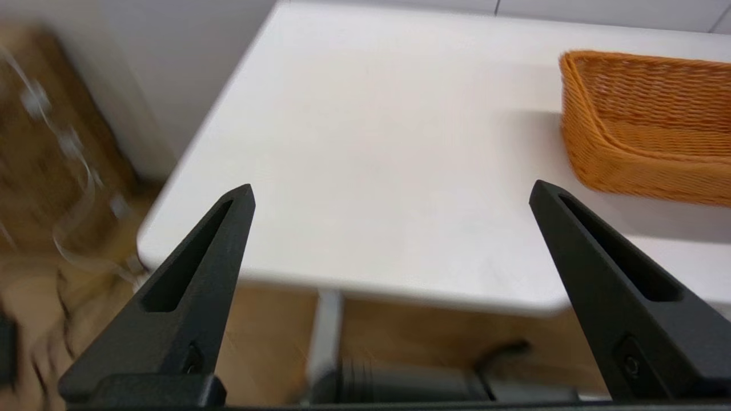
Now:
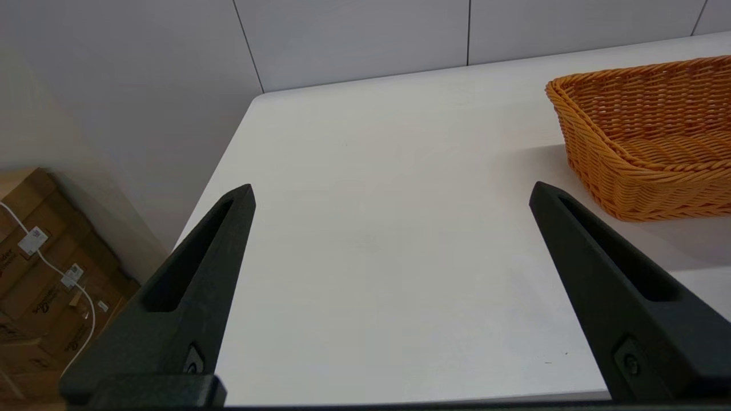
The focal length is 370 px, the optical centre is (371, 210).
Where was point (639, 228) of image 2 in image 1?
[600, 198]
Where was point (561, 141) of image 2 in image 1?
[558, 110]
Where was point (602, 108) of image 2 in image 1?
[603, 88]
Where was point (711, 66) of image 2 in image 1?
[707, 70]
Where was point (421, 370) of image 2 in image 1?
[401, 268]
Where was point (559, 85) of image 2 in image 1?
[573, 59]
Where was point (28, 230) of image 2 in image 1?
[29, 84]
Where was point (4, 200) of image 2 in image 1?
[7, 48]
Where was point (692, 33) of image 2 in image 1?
[711, 30]
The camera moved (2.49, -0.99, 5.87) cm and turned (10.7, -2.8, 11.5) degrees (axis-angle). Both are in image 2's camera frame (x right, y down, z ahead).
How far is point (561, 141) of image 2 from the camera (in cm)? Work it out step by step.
Same point in image 1: (558, 110)
Lens distortion: small
With the camera's turn undone = (558, 110) rotated by (-10.7, 2.8, -11.5) degrees = (556, 143)
Parallax in x = 556 - 561 = -5 px, too small to triangulate
Depth by eye ≈ 48.9 cm
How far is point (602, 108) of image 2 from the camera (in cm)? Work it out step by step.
Same point in image 1: (603, 88)
Lens distortion: small
With the camera's turn undone = (603, 88) rotated by (-10.7, 2.8, -11.5) degrees = (594, 114)
Parallax in x = 594 - 602 = -8 px, too small to triangulate
Depth by eye ≈ 45.5 cm
